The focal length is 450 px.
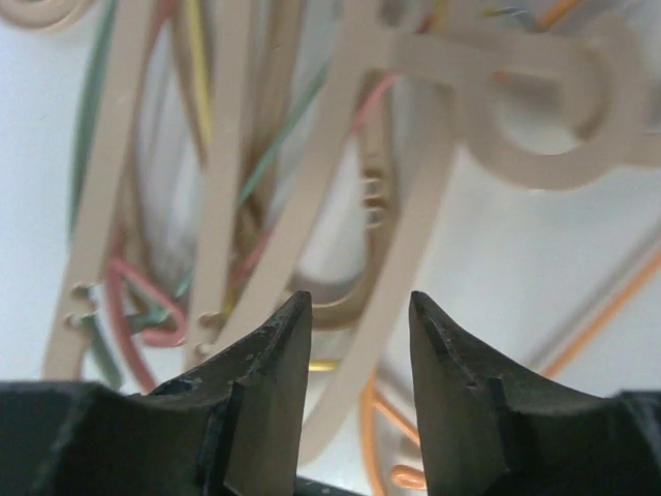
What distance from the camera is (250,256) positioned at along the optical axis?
0.787ft

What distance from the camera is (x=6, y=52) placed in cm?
27.6

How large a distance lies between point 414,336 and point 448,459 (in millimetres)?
50

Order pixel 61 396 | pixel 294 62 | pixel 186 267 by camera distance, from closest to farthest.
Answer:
pixel 61 396
pixel 294 62
pixel 186 267

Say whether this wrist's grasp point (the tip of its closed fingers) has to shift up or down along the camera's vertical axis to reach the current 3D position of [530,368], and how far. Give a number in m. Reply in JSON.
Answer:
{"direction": "down", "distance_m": 0.044}

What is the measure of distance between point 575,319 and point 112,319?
0.773 ft

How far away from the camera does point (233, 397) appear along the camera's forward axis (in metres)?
0.067

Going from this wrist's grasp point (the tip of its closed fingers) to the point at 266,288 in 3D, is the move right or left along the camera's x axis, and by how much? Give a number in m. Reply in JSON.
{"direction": "left", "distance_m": 0.040}

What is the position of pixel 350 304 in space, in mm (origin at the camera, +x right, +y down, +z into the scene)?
(11, 30, 234)

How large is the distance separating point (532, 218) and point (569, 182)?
0.100 ft

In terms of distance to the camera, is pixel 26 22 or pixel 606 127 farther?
pixel 26 22

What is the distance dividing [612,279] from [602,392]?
5.6cm

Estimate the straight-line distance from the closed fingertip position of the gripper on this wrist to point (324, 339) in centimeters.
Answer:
9.6

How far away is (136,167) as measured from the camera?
0.261 m

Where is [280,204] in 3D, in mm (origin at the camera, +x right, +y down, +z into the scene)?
(-26, -23, 239)

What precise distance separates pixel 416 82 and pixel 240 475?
0.651 ft

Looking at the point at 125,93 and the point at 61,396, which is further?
the point at 125,93

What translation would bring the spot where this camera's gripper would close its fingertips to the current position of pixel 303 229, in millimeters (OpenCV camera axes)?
(-22, -25, 55)

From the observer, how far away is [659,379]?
0.661 feet

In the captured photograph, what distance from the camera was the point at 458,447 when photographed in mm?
71

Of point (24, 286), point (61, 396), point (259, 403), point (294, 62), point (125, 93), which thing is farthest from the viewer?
point (24, 286)

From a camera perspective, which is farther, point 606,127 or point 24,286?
point 24,286

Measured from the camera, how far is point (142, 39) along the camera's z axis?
206mm

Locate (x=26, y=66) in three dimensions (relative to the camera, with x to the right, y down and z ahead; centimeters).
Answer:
(-17.8, -10.6, 27.4)

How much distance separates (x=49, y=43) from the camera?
269 mm

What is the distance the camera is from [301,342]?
0.383ft

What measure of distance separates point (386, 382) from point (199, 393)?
0.179 meters
